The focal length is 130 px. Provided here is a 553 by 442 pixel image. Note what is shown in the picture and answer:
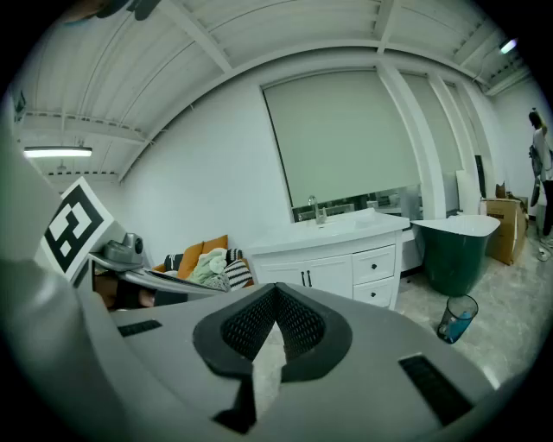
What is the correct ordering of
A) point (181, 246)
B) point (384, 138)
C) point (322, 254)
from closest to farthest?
point (322, 254) < point (384, 138) < point (181, 246)

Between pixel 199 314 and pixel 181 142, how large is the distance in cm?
229.8

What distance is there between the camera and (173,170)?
5.204 feet

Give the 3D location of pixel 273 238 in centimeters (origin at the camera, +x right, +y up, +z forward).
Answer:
(-1.5, -13.7, 93.3)

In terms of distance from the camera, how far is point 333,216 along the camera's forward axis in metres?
1.146

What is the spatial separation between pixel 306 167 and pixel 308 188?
22.5 centimetres

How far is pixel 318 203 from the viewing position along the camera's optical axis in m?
1.340

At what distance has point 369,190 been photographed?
3.886ft

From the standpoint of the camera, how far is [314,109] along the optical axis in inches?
46.41

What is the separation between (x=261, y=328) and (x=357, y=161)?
61.20 inches

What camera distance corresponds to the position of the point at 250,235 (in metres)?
1.383

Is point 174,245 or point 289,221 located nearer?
point 289,221

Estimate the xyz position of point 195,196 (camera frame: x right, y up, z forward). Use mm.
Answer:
(-1029, 303, 1514)

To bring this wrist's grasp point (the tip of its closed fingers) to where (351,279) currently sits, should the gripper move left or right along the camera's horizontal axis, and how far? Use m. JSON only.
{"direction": "right", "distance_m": 0.489}

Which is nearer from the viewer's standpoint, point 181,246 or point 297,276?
point 297,276

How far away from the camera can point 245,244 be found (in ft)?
4.629

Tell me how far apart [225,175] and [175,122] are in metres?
1.518

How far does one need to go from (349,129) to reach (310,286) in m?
1.566

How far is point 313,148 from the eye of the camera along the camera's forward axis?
4.145ft

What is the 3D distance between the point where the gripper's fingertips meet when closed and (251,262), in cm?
140.6

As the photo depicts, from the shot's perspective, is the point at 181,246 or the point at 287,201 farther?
the point at 181,246

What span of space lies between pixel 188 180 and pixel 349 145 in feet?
6.547

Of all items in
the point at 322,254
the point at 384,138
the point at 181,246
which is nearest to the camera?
the point at 322,254

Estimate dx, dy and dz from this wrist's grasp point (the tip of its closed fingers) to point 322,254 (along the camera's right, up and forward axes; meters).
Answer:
(0.292, -0.155, 0.640)

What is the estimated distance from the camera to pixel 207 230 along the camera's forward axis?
152.0cm

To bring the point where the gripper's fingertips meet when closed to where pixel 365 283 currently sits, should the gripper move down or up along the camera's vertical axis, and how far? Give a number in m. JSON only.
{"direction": "down", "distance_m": 0.362}

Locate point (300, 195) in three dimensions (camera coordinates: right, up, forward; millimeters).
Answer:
(266, 262, 1374)
